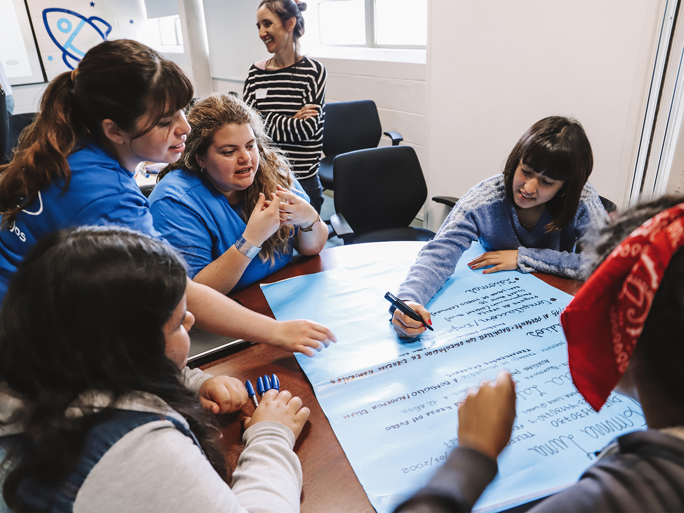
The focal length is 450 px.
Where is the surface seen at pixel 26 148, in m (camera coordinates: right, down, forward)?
(-0.64, -0.22, 0.93)

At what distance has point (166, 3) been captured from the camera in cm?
452

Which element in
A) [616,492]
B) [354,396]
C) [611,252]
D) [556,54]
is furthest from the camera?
[556,54]

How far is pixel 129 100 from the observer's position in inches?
35.7

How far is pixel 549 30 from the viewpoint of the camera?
5.75ft

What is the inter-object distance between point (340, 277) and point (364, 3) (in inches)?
114

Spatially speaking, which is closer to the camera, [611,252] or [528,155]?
[611,252]

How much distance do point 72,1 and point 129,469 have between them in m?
4.12

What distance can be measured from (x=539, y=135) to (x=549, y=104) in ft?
2.34

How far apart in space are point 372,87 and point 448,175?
124 cm

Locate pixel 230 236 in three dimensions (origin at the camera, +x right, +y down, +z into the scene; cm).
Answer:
(-32, -6, 133)

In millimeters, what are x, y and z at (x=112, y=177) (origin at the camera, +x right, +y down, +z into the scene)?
(-462, -159, 919)

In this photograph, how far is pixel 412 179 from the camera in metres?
2.16

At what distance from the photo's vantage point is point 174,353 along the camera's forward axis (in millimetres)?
627

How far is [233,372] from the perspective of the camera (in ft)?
2.98

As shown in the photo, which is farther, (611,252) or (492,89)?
(492,89)

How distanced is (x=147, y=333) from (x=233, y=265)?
2.06ft

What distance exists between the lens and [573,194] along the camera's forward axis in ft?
4.27

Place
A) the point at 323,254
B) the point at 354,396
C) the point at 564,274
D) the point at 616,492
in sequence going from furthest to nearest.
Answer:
1. the point at 323,254
2. the point at 564,274
3. the point at 354,396
4. the point at 616,492

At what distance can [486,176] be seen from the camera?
2.22 m

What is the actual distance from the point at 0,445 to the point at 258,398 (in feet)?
1.29

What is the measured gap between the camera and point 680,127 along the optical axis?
1626mm

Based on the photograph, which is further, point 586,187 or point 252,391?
point 586,187
